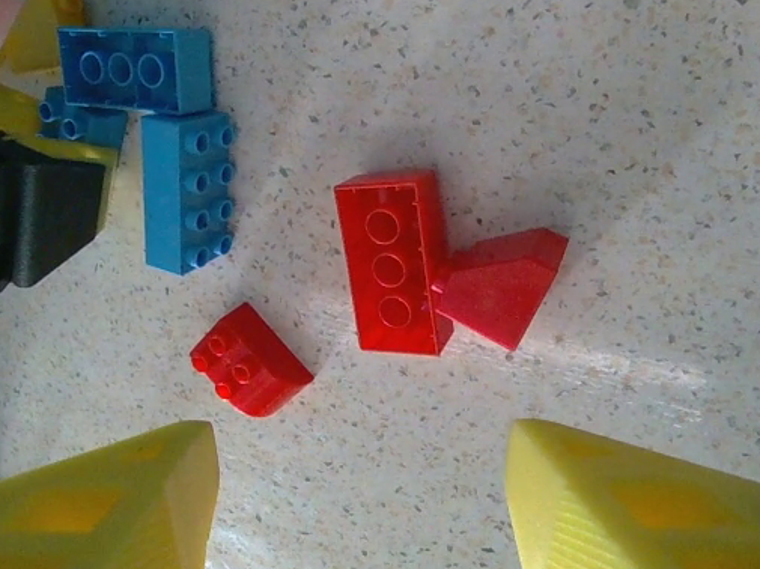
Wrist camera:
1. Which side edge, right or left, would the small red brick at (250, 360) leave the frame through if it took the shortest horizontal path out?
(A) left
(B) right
(A)
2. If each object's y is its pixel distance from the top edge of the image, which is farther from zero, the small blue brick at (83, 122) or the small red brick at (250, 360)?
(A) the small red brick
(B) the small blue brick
(A)
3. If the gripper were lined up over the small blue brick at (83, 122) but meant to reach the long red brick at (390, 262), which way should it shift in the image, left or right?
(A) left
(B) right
(B)
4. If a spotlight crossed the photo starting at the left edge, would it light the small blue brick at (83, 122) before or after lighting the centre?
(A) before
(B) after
(A)
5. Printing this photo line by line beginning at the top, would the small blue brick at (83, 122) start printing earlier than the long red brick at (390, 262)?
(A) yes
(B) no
(A)
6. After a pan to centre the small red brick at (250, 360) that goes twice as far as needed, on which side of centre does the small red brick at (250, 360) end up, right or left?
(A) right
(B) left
(A)
